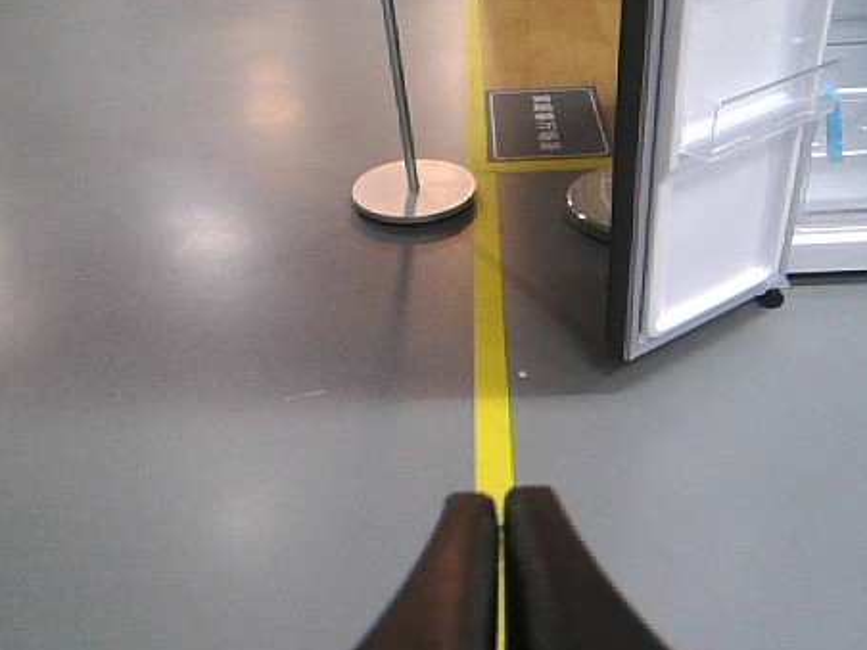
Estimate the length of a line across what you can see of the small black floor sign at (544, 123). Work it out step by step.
Actual size ≈ 28.3 cm
Edges: (490, 126), (601, 121)
Apparent size = √((601 − 490)² + (126 − 121)²) = 111 px
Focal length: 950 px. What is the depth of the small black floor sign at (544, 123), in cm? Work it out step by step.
Depth = focal length × actual size / apparent size = 950 × 28.3 / 111 = 242.2 cm
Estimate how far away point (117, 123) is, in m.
2.51
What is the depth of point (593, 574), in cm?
10.1
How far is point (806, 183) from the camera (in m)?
1.56
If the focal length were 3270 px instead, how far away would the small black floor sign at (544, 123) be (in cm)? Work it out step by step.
Depth = focal length × actual size / apparent size = 3270 × 28.3 / 111 = 833.7 cm
